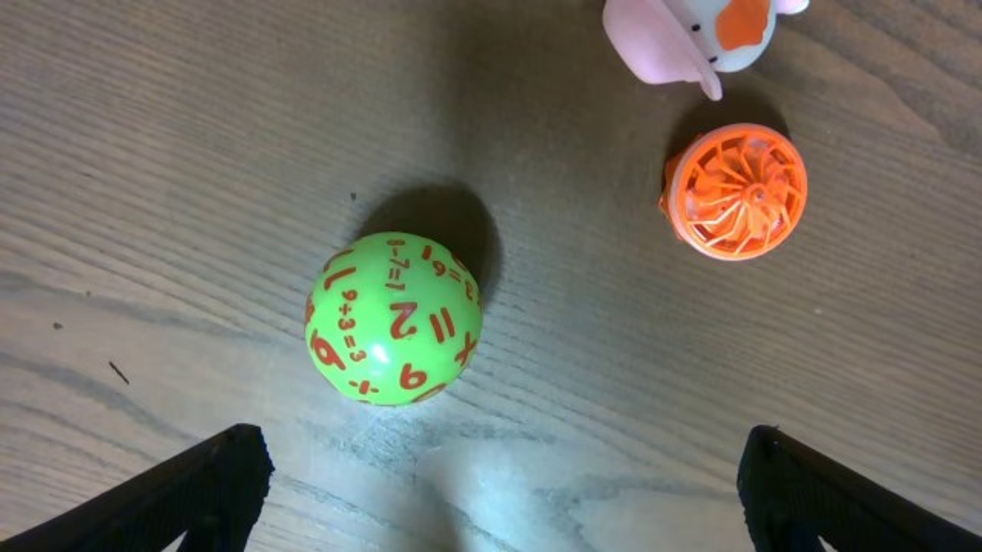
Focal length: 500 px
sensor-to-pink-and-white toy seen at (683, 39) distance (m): 0.161
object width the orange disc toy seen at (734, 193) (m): 0.052
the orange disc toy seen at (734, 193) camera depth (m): 0.186
